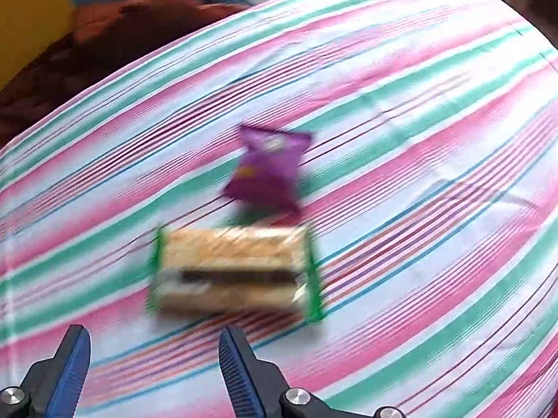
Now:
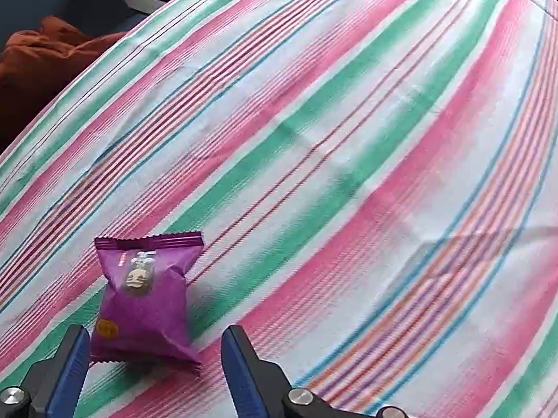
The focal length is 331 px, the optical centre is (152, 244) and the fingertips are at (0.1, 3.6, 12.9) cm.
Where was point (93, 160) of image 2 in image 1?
[227, 82]
